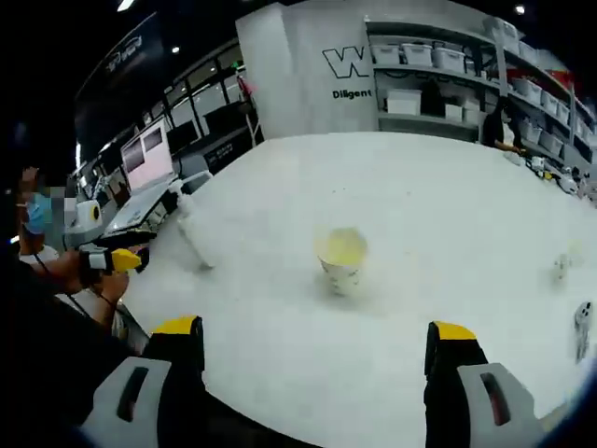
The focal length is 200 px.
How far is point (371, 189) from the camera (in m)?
0.502
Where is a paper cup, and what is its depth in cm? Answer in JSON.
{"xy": [342, 249], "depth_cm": 28.2}
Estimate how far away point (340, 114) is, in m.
2.387
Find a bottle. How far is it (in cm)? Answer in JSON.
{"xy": [189, 228], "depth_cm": 32.6}
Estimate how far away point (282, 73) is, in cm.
195.7
